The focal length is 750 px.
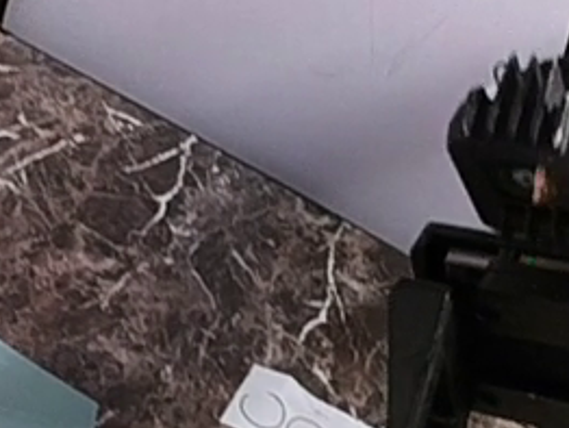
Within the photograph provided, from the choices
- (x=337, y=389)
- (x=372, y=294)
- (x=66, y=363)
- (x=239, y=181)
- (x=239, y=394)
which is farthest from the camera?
(x=239, y=181)

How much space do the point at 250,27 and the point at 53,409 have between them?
1.552 ft

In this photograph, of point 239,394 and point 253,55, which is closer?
point 239,394

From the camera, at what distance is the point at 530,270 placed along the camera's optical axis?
0.721 ft

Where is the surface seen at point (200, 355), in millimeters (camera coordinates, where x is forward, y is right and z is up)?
(518, -60, -98)

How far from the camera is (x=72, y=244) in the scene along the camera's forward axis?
1.816ft

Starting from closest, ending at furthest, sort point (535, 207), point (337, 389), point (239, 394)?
point (535, 207) → point (239, 394) → point (337, 389)

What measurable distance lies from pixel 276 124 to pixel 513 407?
0.590 m

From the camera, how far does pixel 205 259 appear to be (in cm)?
60.5

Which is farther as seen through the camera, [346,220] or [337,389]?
[346,220]

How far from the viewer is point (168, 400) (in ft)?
1.548

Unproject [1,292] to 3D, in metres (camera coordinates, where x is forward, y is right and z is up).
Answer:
(0.486, -0.195, -0.048)

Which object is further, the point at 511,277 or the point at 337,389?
the point at 337,389

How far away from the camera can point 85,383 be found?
456mm

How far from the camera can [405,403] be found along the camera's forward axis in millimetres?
206

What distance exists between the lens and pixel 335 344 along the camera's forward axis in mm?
588

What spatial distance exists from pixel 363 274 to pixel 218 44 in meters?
0.297

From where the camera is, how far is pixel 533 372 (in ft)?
0.789

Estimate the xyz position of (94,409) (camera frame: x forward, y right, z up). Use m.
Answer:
(0.433, -0.118, -0.114)

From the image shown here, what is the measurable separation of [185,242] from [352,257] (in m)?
0.169

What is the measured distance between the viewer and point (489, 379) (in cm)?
24.7

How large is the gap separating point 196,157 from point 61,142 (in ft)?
0.447

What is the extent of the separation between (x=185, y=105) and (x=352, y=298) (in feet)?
1.046
